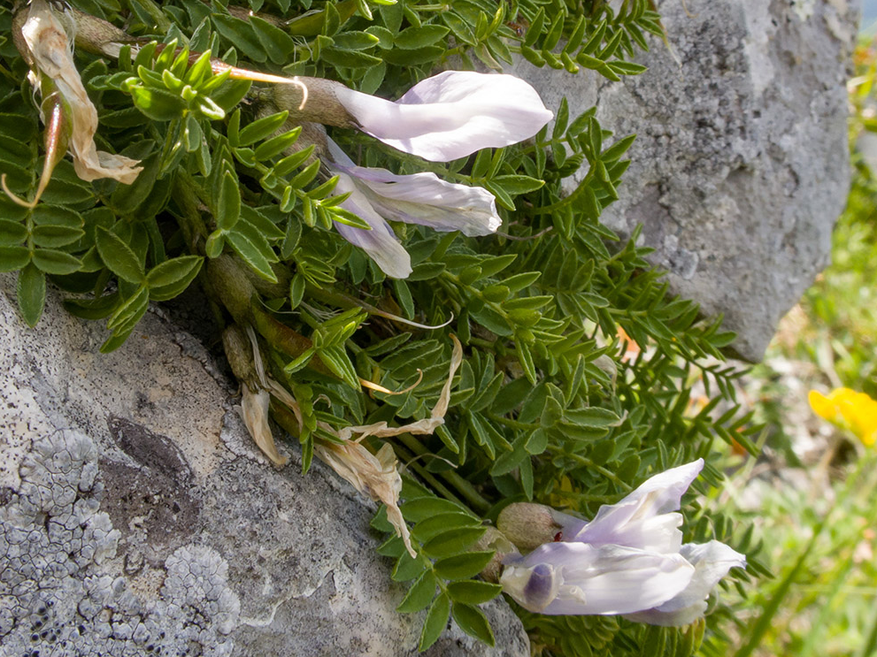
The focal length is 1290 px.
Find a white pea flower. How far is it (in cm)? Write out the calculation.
Position in the image: (427, 112)
Edge pixels: (277, 103), (549, 117)
Size in the image = sqrt((549 - 277)**2 + (117 - 103)**2) = 272 px
Actual size ~ 2.5 cm
Depth = focal length * actual size / size in the image = 1290 * 2.5 / 272 = 11.9 cm
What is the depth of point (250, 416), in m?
0.130
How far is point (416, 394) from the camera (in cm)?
13.2
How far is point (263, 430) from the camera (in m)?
0.129
